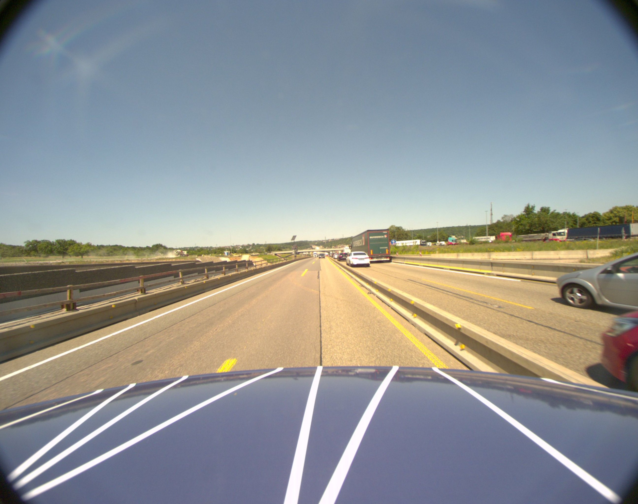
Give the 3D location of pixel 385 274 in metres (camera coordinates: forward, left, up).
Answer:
(15.17, -4.43, -1.36)

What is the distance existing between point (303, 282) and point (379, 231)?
15.9 meters

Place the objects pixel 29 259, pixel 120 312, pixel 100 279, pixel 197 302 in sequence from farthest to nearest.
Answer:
pixel 29 259 → pixel 100 279 → pixel 197 302 → pixel 120 312

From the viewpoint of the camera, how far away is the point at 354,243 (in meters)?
37.8

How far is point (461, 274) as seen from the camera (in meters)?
13.4

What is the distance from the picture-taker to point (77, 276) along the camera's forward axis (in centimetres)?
3191

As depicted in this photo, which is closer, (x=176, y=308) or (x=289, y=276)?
(x=176, y=308)

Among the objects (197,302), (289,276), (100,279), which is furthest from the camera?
(100,279)

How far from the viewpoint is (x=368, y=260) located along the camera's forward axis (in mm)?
20053

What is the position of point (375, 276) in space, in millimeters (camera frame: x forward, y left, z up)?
(14065, -3486, -1382)

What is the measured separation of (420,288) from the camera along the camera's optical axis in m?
9.48

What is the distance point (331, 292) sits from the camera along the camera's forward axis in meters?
8.96

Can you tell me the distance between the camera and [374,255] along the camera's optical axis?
83.7 feet

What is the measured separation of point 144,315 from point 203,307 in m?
1.55

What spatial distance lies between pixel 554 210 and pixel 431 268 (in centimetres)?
9391

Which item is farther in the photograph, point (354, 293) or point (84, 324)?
point (354, 293)

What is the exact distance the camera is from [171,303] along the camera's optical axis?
7.91 metres

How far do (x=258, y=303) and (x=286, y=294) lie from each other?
151 centimetres

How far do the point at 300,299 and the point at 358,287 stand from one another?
337cm

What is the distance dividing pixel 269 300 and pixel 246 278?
8.35 meters

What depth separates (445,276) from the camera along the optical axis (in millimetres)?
13043

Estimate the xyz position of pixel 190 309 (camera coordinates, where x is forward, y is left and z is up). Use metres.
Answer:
(7.31, 4.22, -1.79)
